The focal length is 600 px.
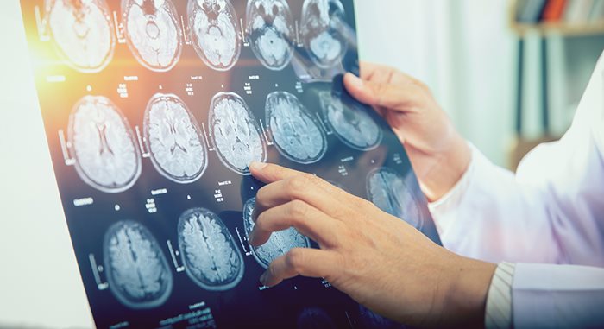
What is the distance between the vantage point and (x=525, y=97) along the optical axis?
2.74 metres

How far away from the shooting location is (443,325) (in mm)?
772

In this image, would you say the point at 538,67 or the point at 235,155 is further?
the point at 538,67

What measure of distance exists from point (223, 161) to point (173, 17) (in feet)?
0.69

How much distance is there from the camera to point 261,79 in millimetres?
917

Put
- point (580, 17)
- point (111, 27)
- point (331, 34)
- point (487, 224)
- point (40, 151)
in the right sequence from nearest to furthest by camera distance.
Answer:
point (111, 27) < point (40, 151) < point (331, 34) < point (487, 224) < point (580, 17)

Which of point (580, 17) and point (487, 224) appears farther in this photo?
point (580, 17)

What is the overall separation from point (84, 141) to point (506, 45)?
2.35 meters

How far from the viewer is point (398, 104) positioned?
1.19 m

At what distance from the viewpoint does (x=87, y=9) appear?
739mm

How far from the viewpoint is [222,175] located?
0.81 metres

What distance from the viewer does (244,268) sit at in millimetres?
782

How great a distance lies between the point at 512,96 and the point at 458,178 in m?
1.61

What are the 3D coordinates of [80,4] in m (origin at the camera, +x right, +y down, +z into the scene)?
(-0.27, -0.20, 0.73)

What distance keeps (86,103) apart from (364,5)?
4.24 ft

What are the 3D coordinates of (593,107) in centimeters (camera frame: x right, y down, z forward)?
(59, -12, 121)

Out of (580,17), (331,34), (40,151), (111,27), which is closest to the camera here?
(111,27)

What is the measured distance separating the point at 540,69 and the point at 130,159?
2.37 meters

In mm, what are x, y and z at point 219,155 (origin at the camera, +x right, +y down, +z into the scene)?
(-113, -12, 820)

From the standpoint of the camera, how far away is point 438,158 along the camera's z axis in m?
1.30

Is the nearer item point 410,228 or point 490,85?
point 410,228

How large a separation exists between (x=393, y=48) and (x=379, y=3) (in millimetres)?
158

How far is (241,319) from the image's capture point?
75cm
